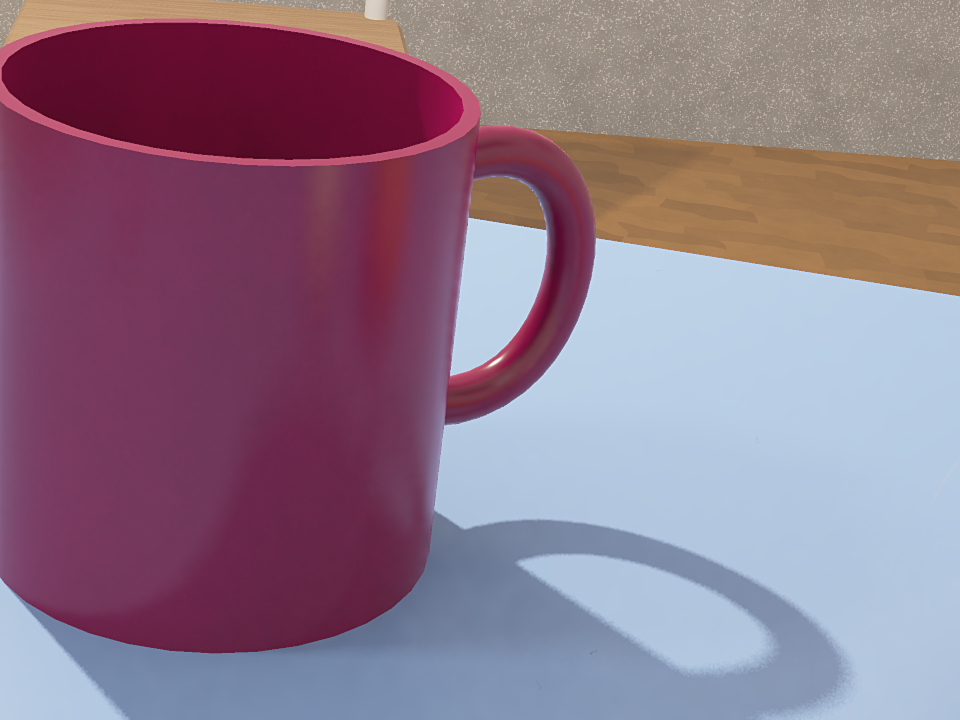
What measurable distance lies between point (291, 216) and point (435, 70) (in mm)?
67

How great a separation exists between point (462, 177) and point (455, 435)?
0.104 meters

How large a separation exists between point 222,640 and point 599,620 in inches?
2.81

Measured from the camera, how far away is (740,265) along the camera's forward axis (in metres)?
0.517

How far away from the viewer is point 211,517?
0.990 ft

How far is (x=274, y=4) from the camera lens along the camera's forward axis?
3.253m

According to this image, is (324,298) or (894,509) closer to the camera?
(324,298)

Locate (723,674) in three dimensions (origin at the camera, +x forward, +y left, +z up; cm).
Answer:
(32.5, -4.4, -5.7)

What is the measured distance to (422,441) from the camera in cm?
32.3

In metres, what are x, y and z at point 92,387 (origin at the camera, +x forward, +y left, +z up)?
(0.295, 0.063, -0.004)

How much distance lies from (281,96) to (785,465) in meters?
0.140

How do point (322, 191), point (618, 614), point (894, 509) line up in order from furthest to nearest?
1. point (894, 509)
2. point (618, 614)
3. point (322, 191)

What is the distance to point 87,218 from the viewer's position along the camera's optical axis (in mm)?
284

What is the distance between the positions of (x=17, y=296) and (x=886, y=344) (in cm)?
25.5

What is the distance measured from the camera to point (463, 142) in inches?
11.93

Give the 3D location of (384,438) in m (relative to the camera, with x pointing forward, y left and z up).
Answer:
(0.311, 0.016, -0.014)

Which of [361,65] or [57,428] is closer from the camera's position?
[57,428]

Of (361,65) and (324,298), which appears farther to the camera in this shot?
(361,65)

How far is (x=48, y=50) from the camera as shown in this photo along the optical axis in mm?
329

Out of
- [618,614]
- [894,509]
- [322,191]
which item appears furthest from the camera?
[894,509]

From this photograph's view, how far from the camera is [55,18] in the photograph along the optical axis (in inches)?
79.27

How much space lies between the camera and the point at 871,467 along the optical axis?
0.408 metres

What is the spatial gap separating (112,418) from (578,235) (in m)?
0.107
